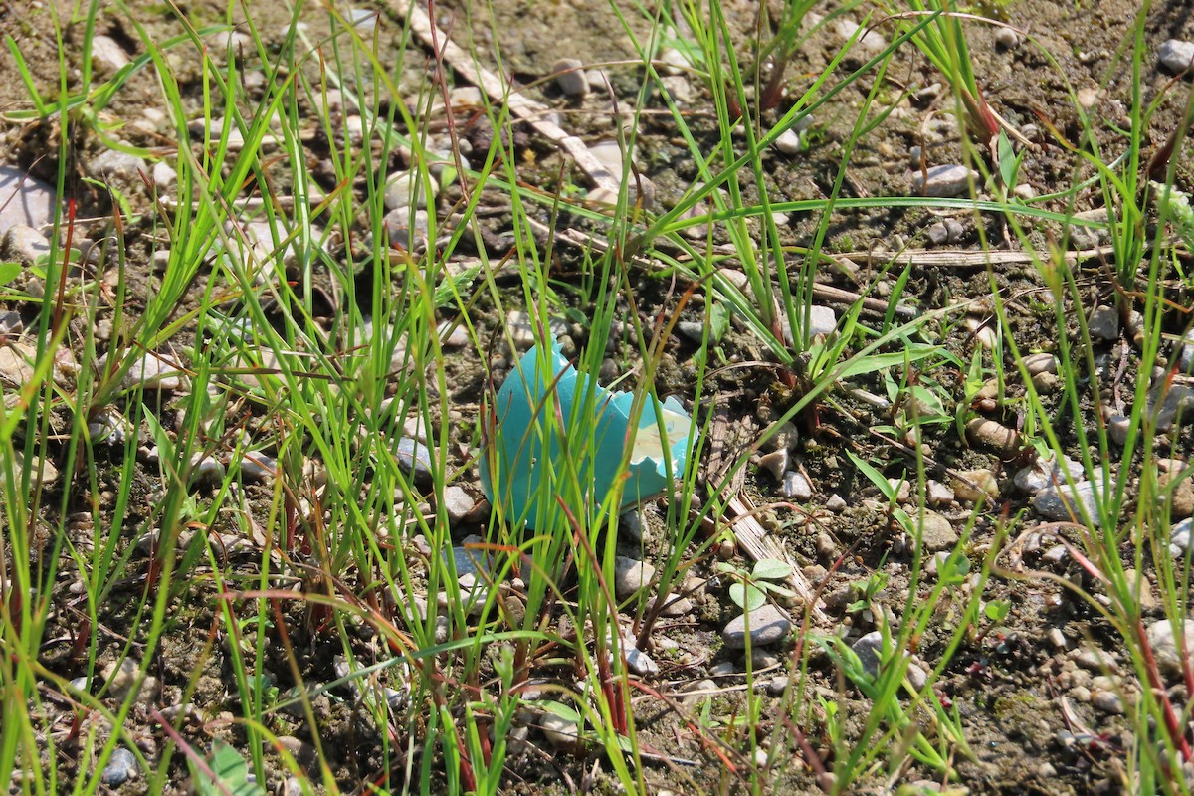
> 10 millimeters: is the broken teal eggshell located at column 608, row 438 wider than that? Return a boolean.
True
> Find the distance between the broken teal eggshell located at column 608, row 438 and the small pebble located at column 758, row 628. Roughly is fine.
29 millimeters
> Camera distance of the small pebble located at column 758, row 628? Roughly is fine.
192 millimeters
